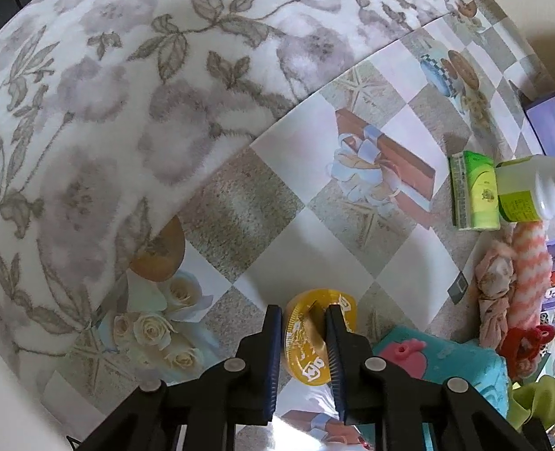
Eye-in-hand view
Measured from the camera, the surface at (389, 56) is 18.5 cm away.
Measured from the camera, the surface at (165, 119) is 14.2 cm away.
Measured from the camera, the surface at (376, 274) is 16.6 cm away.
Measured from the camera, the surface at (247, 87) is 15.5 cm away.
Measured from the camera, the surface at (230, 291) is 14.4 cm away.
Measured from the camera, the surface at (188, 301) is 13.8 cm away.
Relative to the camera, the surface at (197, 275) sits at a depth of 14.1 cm.
